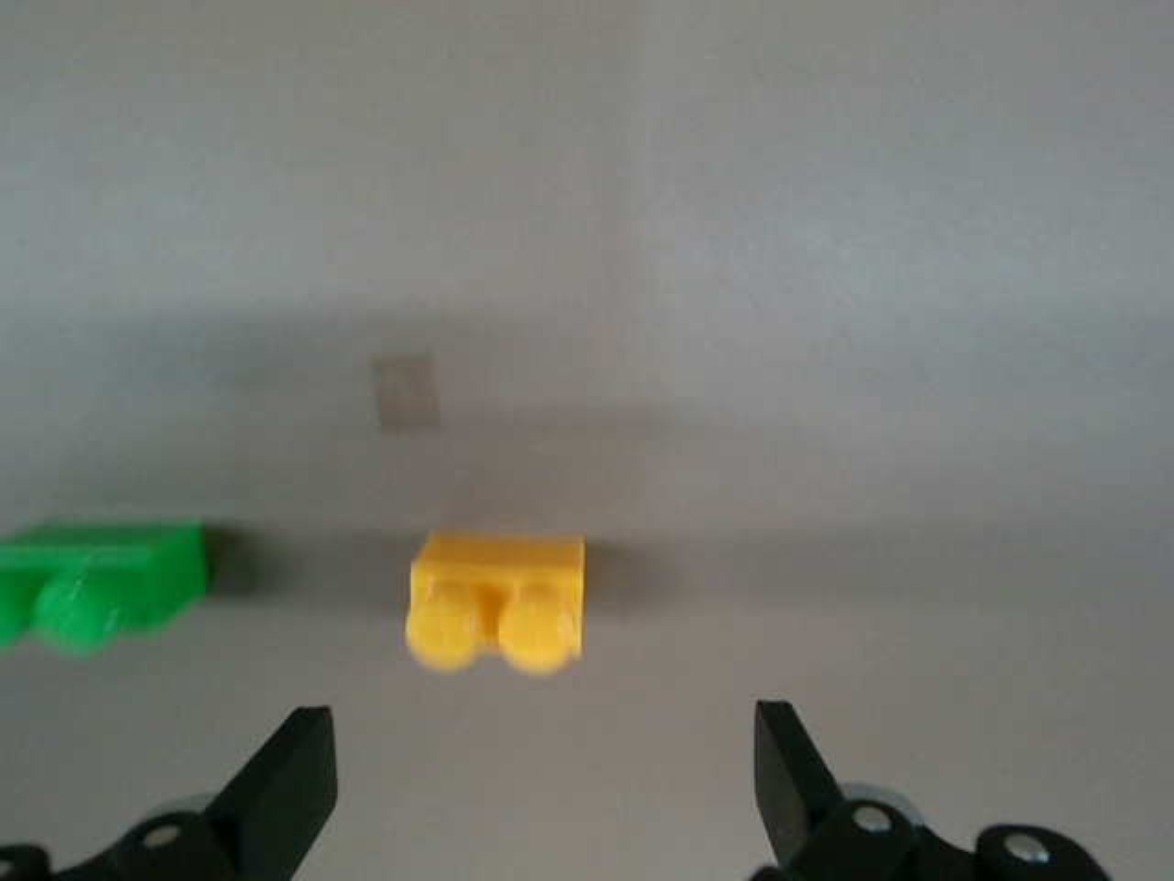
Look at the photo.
Question: what depth is the green two-stud brick located at (101, 580) at
A. 6 centimetres
B. 12 centimetres
C. 24 centimetres
Answer: C

Question: i need the depth for the yellow block located at (494, 599)
A. 53 centimetres
B. 26 centimetres
Answer: B

Question: Looking at the yellow block located at (494, 599), how wide is it?
A. 12 centimetres
B. 3 centimetres
C. 6 centimetres
D. 24 centimetres
Answer: C

Question: Not the pixel distance, the real one: how far is the yellow block located at (494, 599) from the green two-stud brick located at (101, 580)?
A. 7 centimetres
B. 13 centimetres
Answer: B

